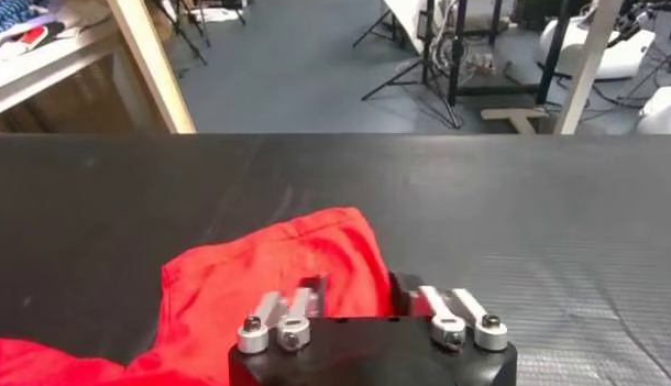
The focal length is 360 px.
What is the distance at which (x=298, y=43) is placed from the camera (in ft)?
10.48

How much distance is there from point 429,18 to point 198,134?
174.5cm

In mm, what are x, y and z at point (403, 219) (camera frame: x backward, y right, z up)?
(-268, 50, -20)

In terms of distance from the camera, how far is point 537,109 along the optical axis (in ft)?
6.12

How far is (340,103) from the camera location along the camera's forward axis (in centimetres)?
222.3

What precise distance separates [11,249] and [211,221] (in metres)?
0.15

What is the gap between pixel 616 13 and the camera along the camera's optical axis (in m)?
1.10

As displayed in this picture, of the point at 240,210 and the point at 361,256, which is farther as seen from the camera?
the point at 240,210

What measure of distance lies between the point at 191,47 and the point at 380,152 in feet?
10.70

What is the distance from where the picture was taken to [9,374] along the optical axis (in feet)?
0.65

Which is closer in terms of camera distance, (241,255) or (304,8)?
(241,255)

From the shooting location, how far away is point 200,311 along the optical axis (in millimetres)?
238

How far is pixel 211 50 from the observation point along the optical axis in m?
3.24

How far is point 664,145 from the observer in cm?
30.6

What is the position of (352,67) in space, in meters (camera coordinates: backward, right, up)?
(-2.653, 0.126, 0.915)

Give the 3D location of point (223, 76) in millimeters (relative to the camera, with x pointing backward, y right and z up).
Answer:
(-2765, -847, 884)

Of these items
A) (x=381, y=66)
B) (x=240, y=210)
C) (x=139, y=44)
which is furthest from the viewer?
(x=381, y=66)

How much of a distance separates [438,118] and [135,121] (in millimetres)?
1464

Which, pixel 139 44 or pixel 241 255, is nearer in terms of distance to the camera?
pixel 241 255

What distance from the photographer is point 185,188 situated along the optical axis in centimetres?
32.0

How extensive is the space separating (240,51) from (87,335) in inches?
130.05

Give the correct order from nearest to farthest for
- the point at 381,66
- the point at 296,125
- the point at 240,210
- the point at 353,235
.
1. the point at 353,235
2. the point at 240,210
3. the point at 296,125
4. the point at 381,66

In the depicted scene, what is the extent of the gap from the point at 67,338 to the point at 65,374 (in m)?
0.03
